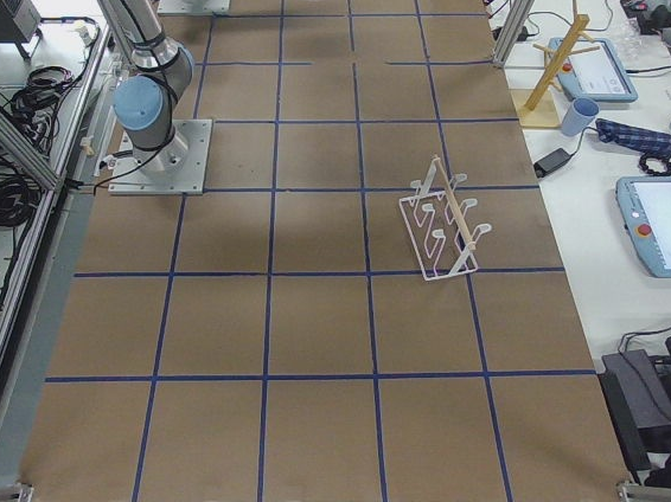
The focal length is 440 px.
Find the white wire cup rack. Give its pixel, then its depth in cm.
(439, 237), 94.7 cm
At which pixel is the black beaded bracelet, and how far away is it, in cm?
(670, 168), 129.3 cm
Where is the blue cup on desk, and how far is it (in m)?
(582, 111), 1.305 m
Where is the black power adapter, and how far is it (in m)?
(543, 166), 1.277 m
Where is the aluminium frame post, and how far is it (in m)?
(516, 23), 1.268 m
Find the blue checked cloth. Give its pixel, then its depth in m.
(644, 140), 1.310 m
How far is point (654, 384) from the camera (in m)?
0.92
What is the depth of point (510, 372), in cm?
94.6
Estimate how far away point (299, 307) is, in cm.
102.3
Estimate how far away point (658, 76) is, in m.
1.49
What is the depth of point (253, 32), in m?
1.50
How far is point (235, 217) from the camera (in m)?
1.15
